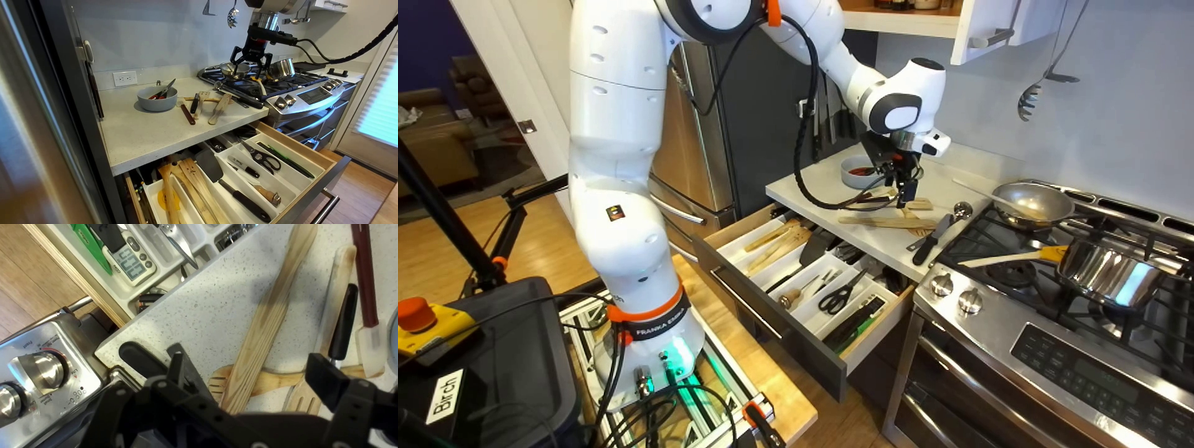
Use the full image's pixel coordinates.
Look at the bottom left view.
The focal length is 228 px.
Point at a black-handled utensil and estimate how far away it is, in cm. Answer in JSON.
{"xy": [343, 324], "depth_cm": 33.0}
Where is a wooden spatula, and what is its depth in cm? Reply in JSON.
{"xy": [275, 380], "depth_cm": 35.8}
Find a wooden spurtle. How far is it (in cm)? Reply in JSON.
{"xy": [264, 326], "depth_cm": 31.7}
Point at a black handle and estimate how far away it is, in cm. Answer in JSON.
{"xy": [139, 357], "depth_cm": 29.5}
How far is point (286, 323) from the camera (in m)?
0.33
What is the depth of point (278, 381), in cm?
35.9
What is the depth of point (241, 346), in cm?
32.9
